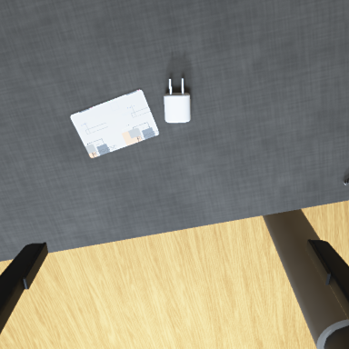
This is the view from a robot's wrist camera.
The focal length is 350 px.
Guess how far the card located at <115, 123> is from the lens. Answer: 39.1 centimetres
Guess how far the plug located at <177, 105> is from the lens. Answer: 36.4 centimetres
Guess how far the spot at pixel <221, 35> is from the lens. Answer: 35.3 centimetres
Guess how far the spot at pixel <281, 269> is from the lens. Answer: 130.7 centimetres
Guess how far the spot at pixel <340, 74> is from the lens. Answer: 36.4 centimetres
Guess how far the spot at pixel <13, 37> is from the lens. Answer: 35.9 centimetres
